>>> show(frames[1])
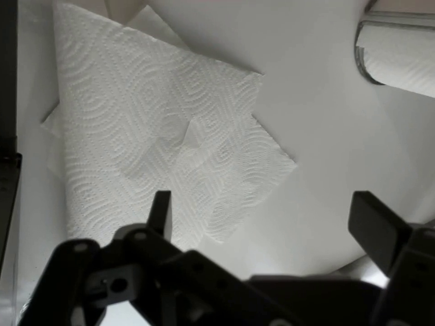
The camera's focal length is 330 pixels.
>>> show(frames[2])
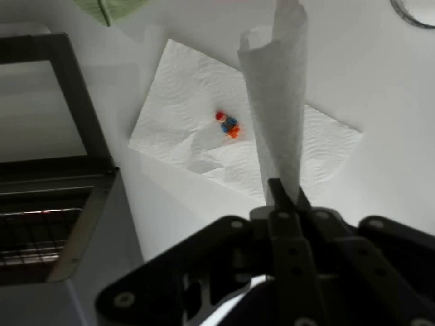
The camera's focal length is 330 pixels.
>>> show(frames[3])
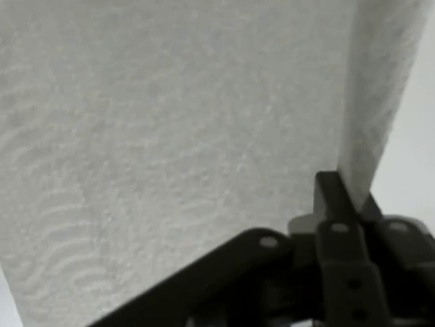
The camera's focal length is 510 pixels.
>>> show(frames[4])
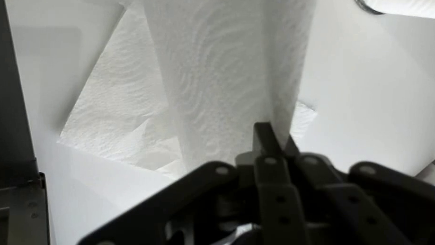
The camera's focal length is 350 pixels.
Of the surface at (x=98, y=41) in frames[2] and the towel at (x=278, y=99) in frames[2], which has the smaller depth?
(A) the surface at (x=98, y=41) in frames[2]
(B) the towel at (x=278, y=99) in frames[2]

B

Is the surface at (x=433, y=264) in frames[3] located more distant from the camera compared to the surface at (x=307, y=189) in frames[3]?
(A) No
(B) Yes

A

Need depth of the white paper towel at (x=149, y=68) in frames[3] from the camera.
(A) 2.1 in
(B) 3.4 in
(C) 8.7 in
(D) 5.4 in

C

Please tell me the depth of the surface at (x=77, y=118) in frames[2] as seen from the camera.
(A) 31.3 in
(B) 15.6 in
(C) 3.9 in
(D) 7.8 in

B

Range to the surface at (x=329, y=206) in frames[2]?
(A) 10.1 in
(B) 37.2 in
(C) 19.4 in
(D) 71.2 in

C

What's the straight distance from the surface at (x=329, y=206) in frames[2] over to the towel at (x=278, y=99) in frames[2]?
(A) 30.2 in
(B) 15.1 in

B

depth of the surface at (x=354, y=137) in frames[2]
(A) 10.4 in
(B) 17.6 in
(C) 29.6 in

B

